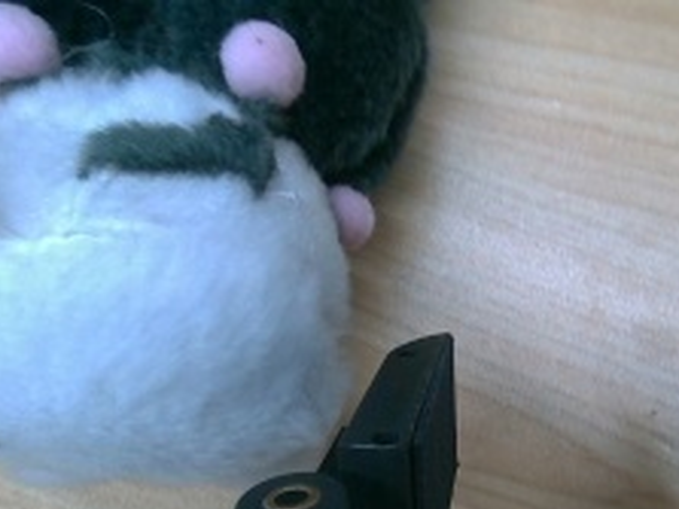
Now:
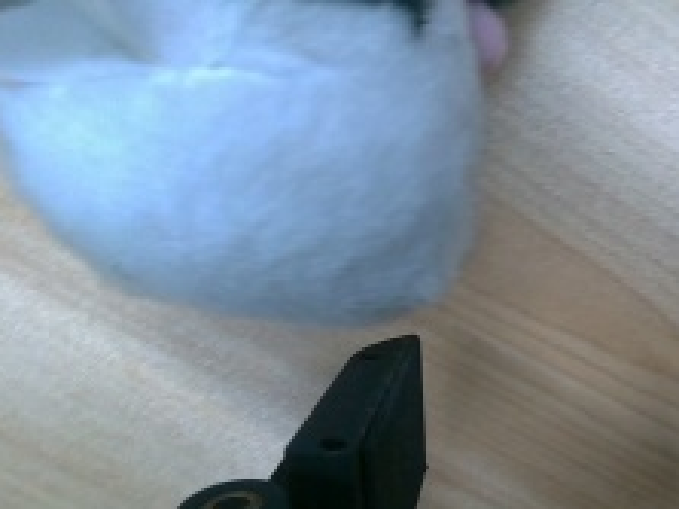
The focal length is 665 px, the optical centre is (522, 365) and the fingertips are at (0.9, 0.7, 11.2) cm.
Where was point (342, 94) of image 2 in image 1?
[183, 245]
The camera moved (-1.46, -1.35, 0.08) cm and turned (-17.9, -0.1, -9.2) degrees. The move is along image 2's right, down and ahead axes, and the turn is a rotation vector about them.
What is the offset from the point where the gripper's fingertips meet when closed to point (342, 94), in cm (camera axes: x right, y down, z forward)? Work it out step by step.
In image 1: (183, 245)
Lens distortion: small
With the camera's turn undone = (183, 245) rotated by (17.9, 0.1, 9.2) degrees = (185, -53)
Parallax in x = 185 - 342 = -157 px
Pixels from centre = 185 - 522 = -337 px
Depth = (focal length * move right - pixels from centre * move ahead) / parallax = (665 * (-1.46) - (-337) * 0.08) / (-157) = (-970.9 - (-26.96)) / (-157) = -943.94 / (-157) = 6.0 cm
Right of the camera = (x - centre x) * depth / focal length = (342 - 522) * 6.0 / 665 = -1.6 cm
Down from the camera = (y - centre y) * depth / focal length = (94 - 365) * 6.0 / 665 = -2.4 cm
Offset = (right, down, depth) - fingertips = (-1.6, -2.4, 6.0) - (0.9, 0.7, 11.2) = (-2.5, -3.1, -5.2) cm
Is that point where the fingertips would close? no
